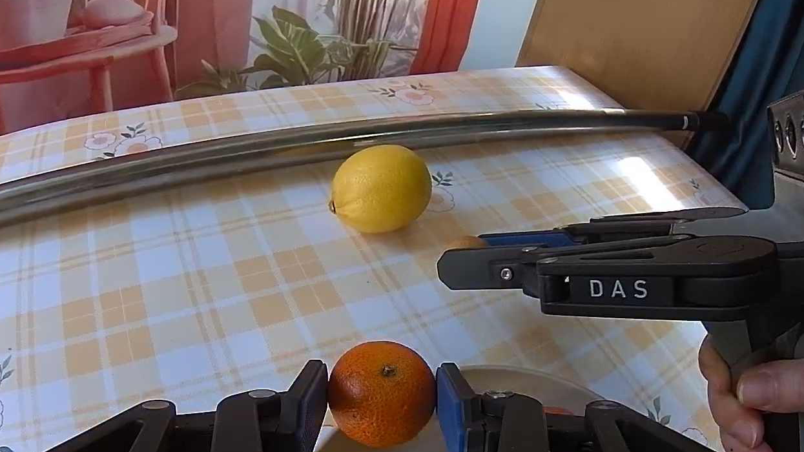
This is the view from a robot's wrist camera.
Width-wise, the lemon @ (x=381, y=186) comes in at 6.0 cm.
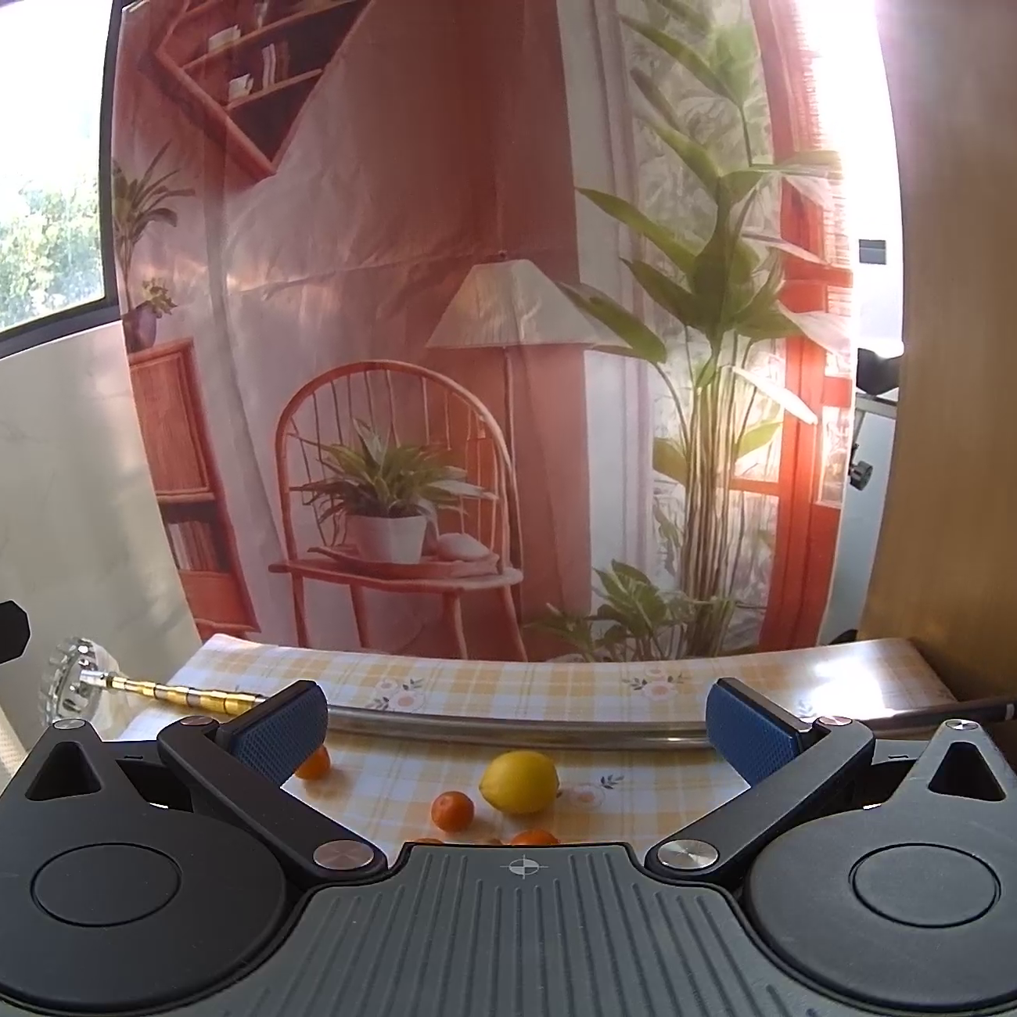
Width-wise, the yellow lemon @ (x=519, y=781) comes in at 6.3 cm.
